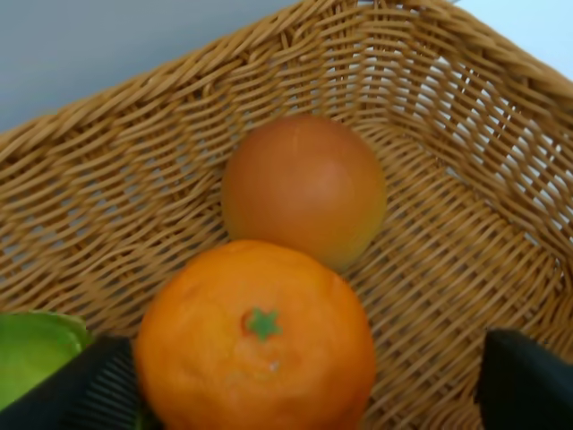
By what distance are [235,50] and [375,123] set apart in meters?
0.10

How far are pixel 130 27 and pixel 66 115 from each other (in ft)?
0.30

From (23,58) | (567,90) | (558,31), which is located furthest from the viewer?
(558,31)

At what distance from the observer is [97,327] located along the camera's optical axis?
0.24 m

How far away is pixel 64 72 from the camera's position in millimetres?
284

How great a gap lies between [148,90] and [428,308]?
0.15 metres

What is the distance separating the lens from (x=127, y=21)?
11.08 inches

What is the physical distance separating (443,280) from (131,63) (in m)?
0.20

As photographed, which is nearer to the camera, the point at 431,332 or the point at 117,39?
the point at 431,332

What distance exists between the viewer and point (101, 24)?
276mm

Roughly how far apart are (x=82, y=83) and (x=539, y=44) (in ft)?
0.91

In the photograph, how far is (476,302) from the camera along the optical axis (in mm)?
247

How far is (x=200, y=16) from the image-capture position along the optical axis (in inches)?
11.87

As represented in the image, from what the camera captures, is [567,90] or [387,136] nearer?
[567,90]

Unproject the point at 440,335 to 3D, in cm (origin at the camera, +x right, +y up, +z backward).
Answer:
(6.8, -5.3, -23.7)

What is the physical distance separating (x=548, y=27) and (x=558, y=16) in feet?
0.05

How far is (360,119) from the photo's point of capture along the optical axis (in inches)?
12.11

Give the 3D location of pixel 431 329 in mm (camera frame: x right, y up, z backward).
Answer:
(64, -51, -239)

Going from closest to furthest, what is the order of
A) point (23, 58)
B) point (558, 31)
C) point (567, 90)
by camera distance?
point (567, 90) < point (23, 58) < point (558, 31)

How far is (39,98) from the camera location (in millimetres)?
288

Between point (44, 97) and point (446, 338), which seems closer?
point (446, 338)

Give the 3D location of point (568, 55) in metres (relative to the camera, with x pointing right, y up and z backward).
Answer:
(0.178, 0.099, -0.346)

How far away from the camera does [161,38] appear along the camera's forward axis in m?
0.30
